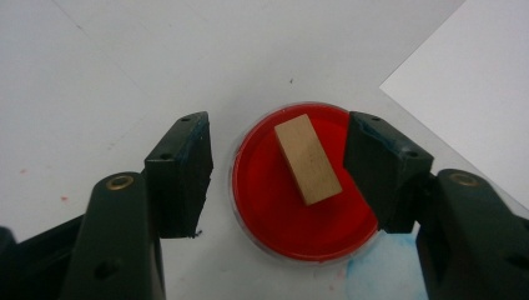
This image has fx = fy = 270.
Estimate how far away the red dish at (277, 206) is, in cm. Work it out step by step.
True size ≈ 7.4 cm
Opposite edges: (278, 110), (318, 260)
Size in the image = sqrt((318 - 278)^2 + (260 - 110)^2) = 155 px
Depth = focal length * true size / size in the image = 270 * 7.4 / 155 = 12.9 cm
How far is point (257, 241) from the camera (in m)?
0.129
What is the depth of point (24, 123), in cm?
16.7
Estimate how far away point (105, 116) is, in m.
0.163
